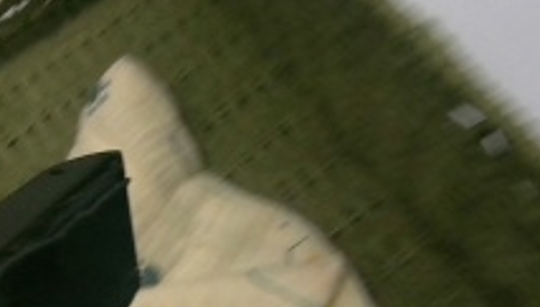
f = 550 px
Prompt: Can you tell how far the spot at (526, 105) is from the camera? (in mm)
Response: 234 mm

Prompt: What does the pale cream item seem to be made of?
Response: soft fabric

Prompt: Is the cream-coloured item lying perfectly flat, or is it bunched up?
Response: bunched up

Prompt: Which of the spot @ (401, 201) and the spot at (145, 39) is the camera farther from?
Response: The spot at (145, 39)

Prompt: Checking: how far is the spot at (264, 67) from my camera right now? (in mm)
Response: 263 mm

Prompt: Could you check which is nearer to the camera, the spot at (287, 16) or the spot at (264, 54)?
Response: The spot at (287, 16)

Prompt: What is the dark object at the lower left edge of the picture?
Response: a black gripper finger

